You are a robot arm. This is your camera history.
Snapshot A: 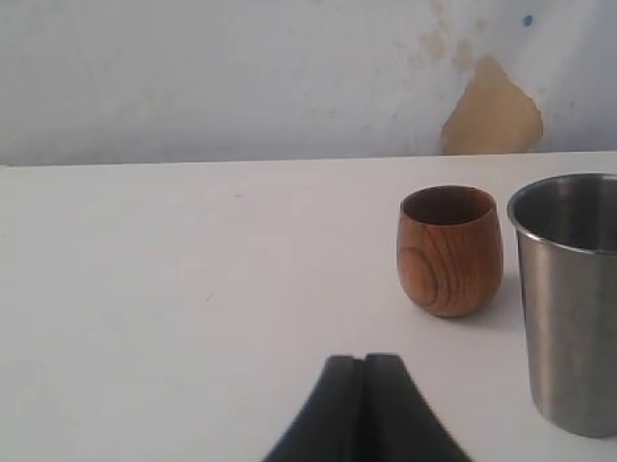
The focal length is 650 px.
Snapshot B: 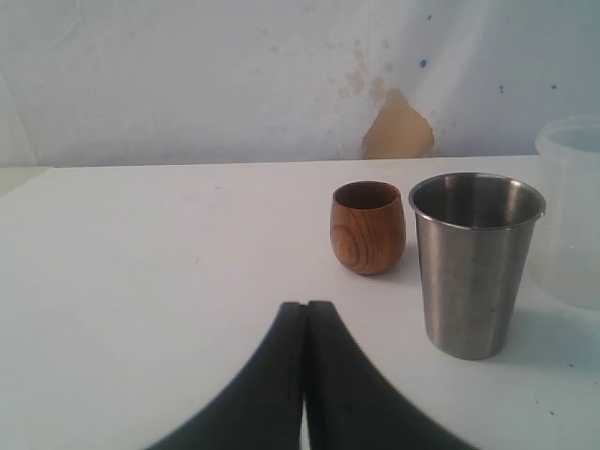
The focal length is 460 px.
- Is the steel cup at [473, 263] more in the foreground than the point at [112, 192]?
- Yep.
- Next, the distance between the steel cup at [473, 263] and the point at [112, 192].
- Around 556 mm.
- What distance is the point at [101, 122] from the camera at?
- Around 783 mm.
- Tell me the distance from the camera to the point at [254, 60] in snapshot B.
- Around 701 mm.
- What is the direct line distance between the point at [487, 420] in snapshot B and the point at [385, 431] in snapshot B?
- Around 288 mm.
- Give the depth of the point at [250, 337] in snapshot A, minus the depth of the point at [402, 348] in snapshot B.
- 93 mm.
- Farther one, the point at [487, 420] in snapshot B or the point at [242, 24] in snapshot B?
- The point at [242, 24] in snapshot B.
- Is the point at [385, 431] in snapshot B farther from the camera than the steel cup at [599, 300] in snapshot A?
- Nope.
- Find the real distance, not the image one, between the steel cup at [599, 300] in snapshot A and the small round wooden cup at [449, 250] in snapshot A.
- Around 129 mm.
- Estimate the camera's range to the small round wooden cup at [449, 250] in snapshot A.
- Around 416 mm.
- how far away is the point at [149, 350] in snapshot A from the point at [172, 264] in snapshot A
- Around 118 mm.
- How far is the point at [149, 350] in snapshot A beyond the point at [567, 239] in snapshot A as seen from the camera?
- Around 103 mm.
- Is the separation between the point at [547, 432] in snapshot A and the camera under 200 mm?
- Nope.
